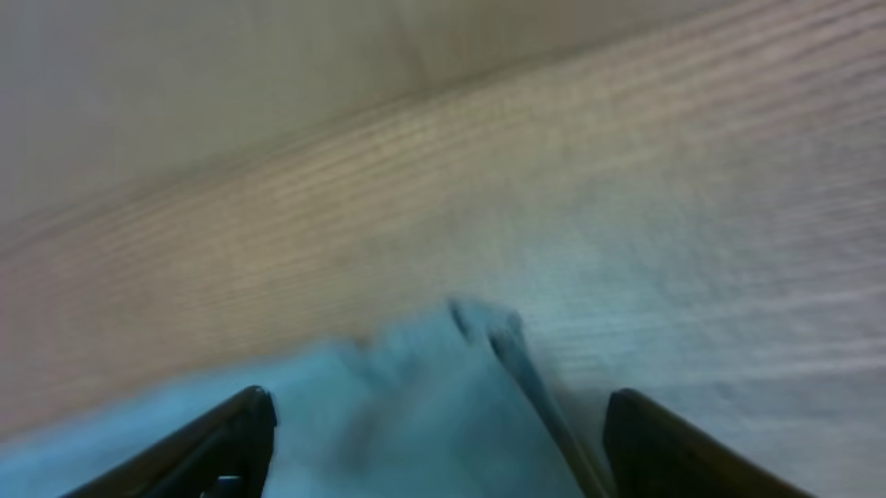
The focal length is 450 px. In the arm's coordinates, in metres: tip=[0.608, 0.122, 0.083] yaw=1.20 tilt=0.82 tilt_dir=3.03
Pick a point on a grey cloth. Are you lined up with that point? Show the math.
Grey cloth: at (410, 422)
Going straight down, the gripper lands at: (498, 414)
Offset right in the image ≈ -0.035 m
Offset up in the image ≈ -0.004 m
Image right, in the arm's axes = (cos(yaw), sin(yaw)) = (cos(1.20), sin(1.20)) = (0.362, 0.932)
Image up, in the arm's axes = (-sin(yaw), cos(yaw)) = (-0.932, 0.362)
Move = offset right × image right + offset up × image up = -0.035 × (0.362, 0.932) + (-0.004) × (-0.932, 0.362) = (-0.009, -0.034) m
Goal = tip + move = (0.608, 0.122) + (-0.009, -0.034) = (0.599, 0.088) m
Length of the move = √((-0.009)² + (-0.034)²) = 0.035 m
Lined up (within 0.02 m)? 0.035 ≥ 0.02, so no
